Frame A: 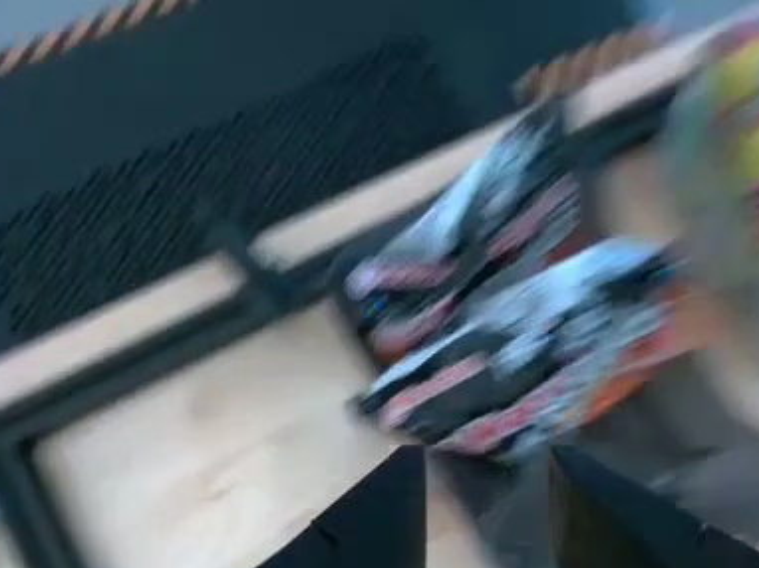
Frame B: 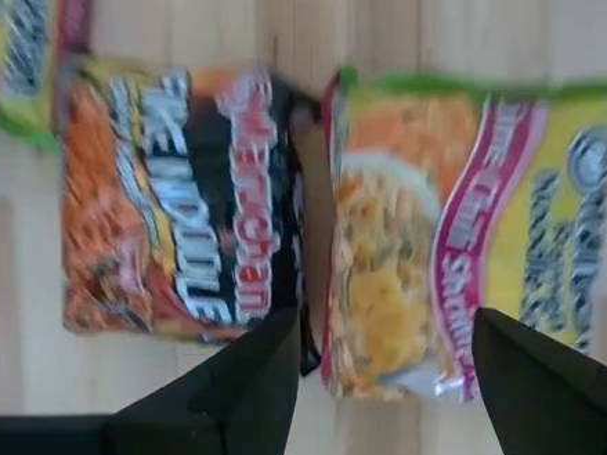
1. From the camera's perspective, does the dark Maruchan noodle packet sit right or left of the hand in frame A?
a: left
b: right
b
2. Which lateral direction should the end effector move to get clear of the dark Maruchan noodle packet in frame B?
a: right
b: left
a
